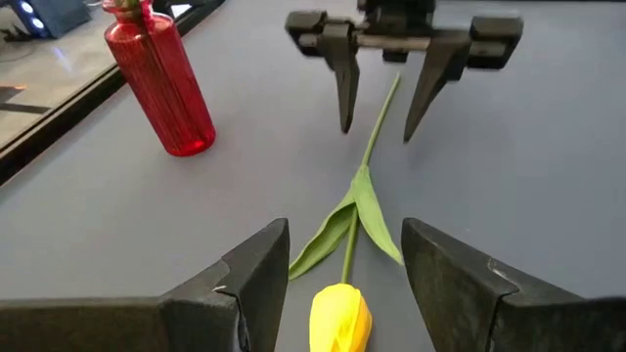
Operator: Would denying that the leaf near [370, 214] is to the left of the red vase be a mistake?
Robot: No.
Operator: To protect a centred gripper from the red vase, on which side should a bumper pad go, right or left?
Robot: Left.
